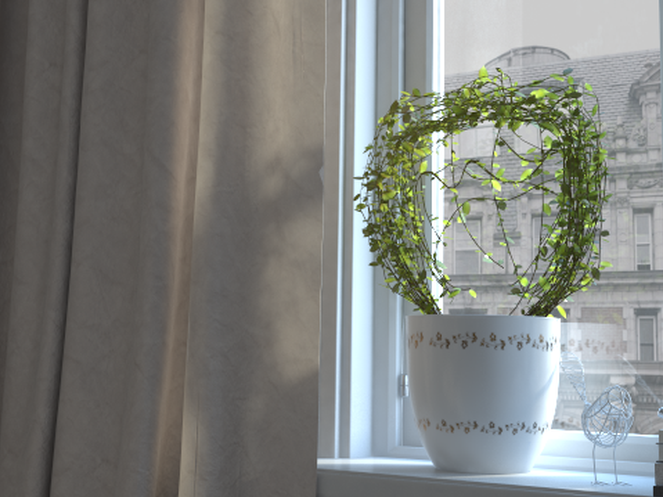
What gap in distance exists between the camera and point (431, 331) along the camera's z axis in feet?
5.51

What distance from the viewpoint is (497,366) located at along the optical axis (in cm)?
164

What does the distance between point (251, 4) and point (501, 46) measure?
42 cm

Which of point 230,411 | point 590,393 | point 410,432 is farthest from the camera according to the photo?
point 410,432

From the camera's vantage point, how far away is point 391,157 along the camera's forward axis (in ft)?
5.86

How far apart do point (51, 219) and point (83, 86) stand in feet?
0.70

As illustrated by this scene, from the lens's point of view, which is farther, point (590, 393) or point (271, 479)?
point (590, 393)

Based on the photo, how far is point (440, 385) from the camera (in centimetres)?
166

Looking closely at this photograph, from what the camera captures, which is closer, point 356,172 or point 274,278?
point 274,278

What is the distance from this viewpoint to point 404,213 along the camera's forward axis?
186 cm

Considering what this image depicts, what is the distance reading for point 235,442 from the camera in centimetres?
169

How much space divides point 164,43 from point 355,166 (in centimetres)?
36

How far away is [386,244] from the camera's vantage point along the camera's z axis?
70.7 inches

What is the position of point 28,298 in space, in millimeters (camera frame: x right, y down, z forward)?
(-469, 77, 1887)

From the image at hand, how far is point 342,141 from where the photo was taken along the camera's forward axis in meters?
1.91

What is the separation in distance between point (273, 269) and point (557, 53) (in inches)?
22.0

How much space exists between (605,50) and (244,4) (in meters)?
0.54

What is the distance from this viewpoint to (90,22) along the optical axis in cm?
186

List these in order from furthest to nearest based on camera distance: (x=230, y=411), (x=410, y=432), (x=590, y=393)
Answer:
(x=410, y=432)
(x=590, y=393)
(x=230, y=411)

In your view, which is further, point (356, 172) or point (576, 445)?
point (356, 172)

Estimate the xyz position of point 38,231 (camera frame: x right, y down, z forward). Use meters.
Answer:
(-0.46, -0.03, 1.90)

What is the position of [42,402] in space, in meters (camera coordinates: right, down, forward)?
(-0.43, 0.23, 1.82)

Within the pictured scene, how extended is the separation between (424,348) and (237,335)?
0.26m
